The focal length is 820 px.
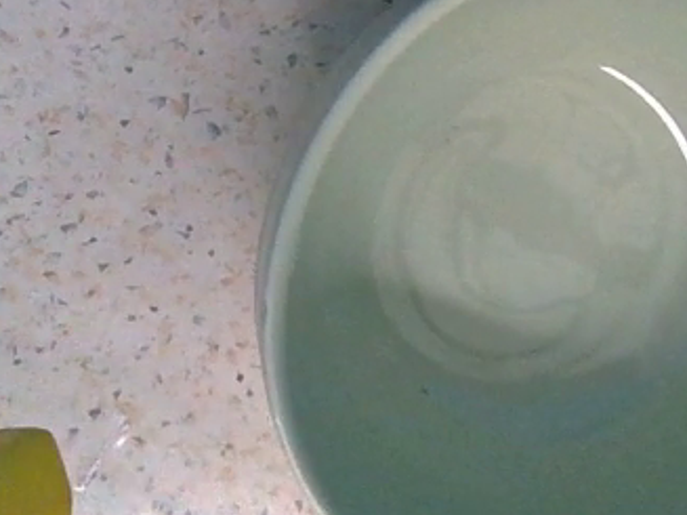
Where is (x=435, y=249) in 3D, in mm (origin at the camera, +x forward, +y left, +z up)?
(228, -26, 3)

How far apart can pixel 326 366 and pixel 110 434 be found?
0.244 feet

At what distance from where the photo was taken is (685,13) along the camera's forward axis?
6.94 inches

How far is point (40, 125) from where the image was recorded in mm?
202

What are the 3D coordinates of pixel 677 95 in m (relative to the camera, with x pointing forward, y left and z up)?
(0.208, -0.090, 0.043)

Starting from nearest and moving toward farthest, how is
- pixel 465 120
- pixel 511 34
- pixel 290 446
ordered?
pixel 290 446 → pixel 511 34 → pixel 465 120

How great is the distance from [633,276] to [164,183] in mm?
137

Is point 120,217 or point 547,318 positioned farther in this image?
point 547,318

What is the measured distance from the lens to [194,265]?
21.7 centimetres

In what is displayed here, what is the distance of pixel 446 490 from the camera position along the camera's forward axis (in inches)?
7.78

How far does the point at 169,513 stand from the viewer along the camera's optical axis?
0.235 metres

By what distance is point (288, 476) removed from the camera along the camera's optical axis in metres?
0.238

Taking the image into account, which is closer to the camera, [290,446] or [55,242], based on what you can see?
[290,446]

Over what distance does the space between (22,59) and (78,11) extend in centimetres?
1.7

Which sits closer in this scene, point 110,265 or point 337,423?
point 337,423

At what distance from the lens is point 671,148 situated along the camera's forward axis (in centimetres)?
22.5

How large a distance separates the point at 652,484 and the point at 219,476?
0.378 feet

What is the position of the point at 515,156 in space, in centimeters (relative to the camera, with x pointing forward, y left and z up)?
(22.4, -4.8, 2.8)

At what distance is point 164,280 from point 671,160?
14.4cm

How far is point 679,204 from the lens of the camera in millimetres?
231

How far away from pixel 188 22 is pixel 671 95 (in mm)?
127

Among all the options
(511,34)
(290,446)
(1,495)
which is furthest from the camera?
(511,34)

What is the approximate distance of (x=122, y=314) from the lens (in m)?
0.218
